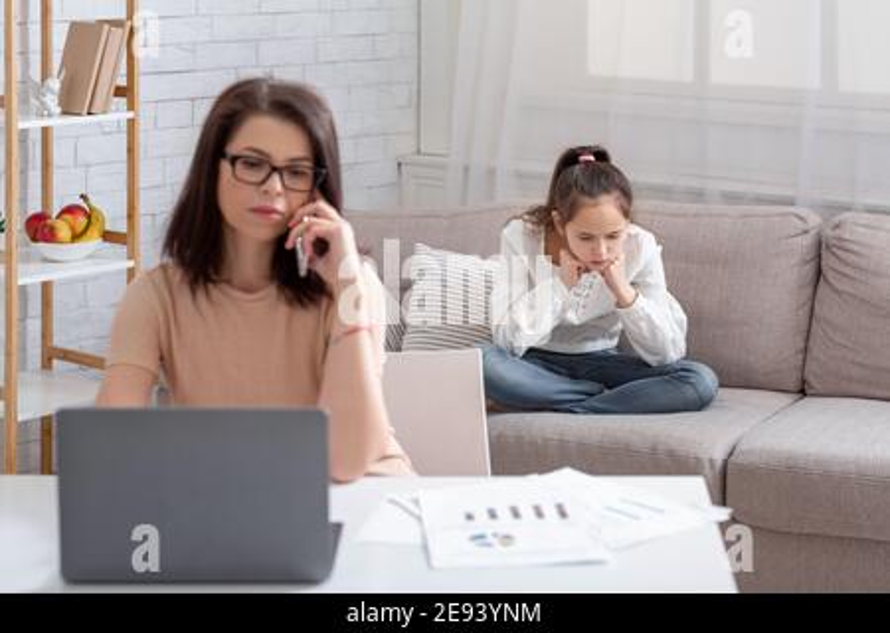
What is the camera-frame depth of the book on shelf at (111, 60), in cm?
376.0
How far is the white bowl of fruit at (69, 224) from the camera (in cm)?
374.2
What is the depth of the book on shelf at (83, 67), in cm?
375.8
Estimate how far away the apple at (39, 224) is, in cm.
373.6
